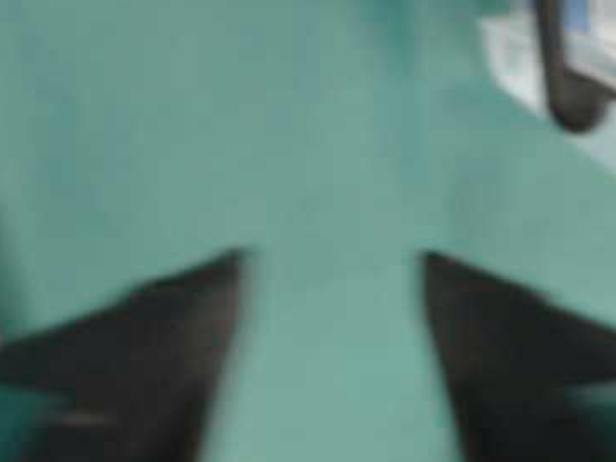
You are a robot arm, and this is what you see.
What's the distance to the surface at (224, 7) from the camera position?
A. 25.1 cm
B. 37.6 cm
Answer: B
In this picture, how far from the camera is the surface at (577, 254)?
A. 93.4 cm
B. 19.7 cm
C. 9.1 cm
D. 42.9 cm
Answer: D
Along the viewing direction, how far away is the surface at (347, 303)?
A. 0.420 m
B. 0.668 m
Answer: A
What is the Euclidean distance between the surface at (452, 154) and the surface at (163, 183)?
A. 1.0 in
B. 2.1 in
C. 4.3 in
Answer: C
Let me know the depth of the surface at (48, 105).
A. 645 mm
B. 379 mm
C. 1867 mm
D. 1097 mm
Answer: B
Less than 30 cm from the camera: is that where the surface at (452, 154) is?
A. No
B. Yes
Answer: A
